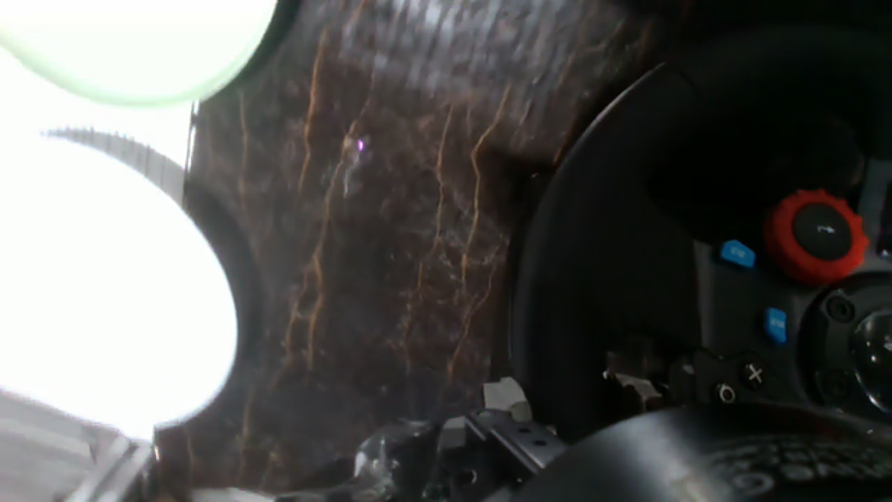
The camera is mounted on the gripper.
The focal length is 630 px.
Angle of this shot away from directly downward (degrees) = 26
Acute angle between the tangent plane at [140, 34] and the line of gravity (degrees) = 88
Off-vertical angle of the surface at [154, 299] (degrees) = 84
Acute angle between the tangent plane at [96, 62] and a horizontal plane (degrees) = 23
